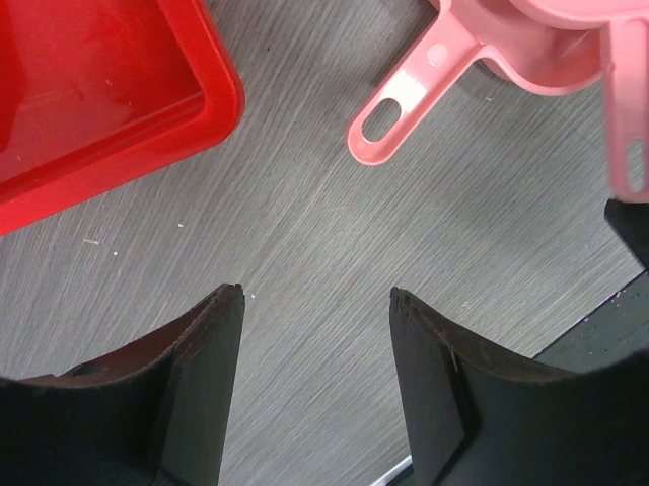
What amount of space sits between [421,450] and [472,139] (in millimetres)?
189

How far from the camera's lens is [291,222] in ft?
0.874

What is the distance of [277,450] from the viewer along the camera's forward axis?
0.379 meters

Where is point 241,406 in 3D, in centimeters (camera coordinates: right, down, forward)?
(-7.4, 14.3, 35.2)

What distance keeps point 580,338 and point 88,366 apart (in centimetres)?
34.0

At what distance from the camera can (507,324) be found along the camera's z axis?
11.94 inches

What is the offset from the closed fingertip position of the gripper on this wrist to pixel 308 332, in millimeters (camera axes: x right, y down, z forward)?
(-10, 50, 161)

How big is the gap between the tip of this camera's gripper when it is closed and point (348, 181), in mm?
120

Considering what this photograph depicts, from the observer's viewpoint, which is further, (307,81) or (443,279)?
(443,279)

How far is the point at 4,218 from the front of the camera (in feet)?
0.609

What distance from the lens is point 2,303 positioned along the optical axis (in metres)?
0.303

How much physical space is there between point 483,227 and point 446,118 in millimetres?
78

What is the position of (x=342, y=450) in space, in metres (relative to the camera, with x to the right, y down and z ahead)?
(0.016, 0.196, 0.378)

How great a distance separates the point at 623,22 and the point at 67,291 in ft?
1.197

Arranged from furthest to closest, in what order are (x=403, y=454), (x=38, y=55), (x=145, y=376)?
(x=403, y=454) → (x=38, y=55) → (x=145, y=376)

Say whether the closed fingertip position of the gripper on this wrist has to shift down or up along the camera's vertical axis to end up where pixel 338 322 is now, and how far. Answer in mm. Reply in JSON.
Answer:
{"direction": "down", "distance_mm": 41}

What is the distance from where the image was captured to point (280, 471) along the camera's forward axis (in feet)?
1.298

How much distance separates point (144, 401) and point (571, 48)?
9.52 inches

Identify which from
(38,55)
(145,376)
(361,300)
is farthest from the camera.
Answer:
(361,300)

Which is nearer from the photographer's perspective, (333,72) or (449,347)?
(449,347)

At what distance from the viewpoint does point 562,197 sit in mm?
255

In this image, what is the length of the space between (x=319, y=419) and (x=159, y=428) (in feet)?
1.021

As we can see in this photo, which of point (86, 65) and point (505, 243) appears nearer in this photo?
point (86, 65)

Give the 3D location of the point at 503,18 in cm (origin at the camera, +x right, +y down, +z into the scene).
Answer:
(8.9, -11.3, 19.6)

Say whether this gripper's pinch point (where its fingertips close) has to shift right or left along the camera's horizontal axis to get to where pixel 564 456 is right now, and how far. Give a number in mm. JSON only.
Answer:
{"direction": "right", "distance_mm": 34}

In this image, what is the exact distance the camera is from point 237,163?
0.814ft

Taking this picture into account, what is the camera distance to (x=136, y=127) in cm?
23.0
